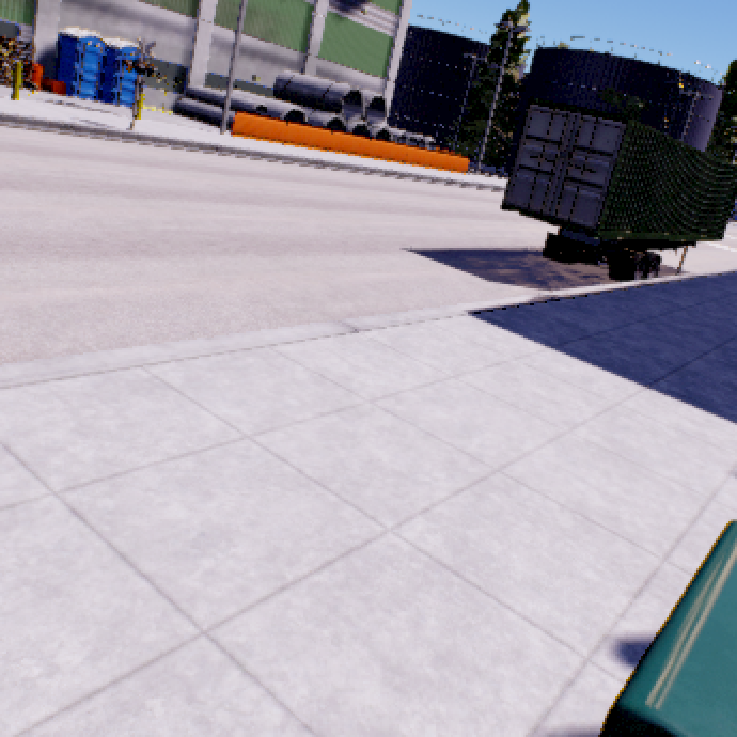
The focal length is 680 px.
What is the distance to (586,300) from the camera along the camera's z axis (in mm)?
11731

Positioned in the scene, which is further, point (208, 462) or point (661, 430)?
point (661, 430)

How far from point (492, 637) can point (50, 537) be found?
214 cm

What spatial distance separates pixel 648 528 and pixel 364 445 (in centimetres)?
203

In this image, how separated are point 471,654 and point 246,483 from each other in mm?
1651

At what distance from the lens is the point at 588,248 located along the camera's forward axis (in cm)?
1673

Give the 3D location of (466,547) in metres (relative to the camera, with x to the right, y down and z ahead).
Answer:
(0.59, 1.00, 4.04)

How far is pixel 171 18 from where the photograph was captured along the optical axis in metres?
34.6

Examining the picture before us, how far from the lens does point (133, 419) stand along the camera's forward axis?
15.4 ft

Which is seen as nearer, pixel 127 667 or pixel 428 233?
pixel 127 667

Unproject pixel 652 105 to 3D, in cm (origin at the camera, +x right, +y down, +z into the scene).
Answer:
(2480, -2291, 5485)

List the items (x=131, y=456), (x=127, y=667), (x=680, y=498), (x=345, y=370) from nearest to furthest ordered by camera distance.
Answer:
(x=127, y=667) → (x=131, y=456) → (x=680, y=498) → (x=345, y=370)

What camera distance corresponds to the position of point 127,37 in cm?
3346

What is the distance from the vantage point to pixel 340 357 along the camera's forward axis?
21.4 ft

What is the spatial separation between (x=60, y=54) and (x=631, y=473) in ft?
111

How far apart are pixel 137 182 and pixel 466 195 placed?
18998 mm

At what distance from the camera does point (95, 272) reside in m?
8.32

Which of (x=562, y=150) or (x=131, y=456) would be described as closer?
(x=131, y=456)

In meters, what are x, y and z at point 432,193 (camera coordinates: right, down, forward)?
(2.76, -7.41, 27.76)

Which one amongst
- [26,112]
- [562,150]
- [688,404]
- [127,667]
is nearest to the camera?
[127,667]

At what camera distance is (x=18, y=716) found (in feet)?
8.67

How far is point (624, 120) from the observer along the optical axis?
1222 cm

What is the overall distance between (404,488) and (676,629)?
2645 mm
